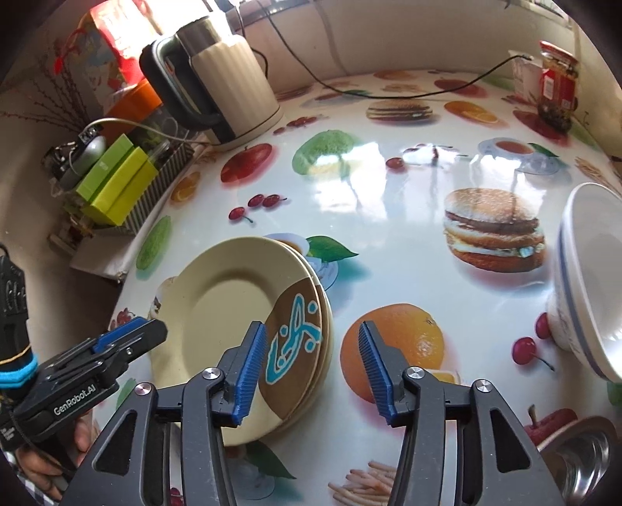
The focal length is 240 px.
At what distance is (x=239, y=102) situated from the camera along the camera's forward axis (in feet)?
0.955

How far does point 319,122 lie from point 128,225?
1.187ft

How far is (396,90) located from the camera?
29.9 centimetres

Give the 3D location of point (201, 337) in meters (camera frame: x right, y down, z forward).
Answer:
(-0.081, 0.055, 0.160)

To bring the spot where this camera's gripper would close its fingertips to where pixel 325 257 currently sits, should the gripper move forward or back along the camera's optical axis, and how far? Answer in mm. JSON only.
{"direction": "forward", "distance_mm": 54}

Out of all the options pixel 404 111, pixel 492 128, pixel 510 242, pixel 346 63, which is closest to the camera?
pixel 510 242

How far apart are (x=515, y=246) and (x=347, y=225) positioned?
0.457 ft

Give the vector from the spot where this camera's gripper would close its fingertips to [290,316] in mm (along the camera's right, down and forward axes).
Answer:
(-12, -7, 5)

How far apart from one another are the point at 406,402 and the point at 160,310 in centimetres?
19.1

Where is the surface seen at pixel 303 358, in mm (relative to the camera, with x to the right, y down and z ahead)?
(-4, 49, 117)

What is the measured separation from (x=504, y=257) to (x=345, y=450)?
0.551ft

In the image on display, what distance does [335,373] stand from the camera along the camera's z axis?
0.454ft

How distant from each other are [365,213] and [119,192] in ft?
1.432

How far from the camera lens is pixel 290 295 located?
0.141 m

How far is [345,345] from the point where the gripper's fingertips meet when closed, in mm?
31

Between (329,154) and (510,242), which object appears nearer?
(510,242)

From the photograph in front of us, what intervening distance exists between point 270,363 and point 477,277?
145mm

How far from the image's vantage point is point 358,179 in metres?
0.214

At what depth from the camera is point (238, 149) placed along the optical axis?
0.343 meters

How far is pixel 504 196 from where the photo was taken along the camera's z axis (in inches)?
5.94

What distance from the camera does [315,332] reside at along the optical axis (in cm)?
12.1

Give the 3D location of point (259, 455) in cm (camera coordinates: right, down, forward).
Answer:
(-3.5, 13.1, 12.2)

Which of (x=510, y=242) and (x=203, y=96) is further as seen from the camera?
(x=203, y=96)

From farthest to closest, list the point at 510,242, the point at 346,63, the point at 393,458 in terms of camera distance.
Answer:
the point at 346,63 > the point at 510,242 > the point at 393,458

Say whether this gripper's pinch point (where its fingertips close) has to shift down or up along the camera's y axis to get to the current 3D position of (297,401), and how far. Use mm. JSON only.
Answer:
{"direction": "down", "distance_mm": 32}

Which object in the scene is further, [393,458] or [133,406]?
[393,458]

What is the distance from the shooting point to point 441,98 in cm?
25.5
